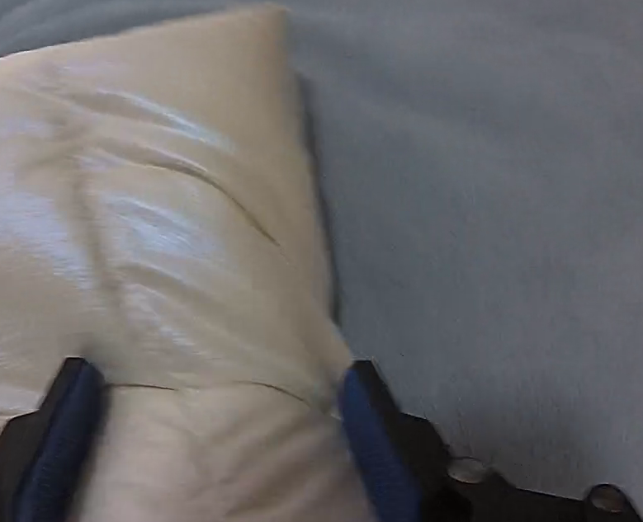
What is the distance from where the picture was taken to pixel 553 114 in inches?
8.99

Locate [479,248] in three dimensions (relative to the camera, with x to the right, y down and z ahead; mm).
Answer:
(62, -4, 193)

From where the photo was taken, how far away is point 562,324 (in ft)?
0.568

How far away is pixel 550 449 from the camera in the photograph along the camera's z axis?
0.491 ft

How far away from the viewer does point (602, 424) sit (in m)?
0.150

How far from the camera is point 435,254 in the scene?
7.59 inches

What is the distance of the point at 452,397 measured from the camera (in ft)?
0.536

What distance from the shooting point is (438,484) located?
0.247 feet

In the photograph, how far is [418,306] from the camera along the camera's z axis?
183mm

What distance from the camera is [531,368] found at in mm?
166
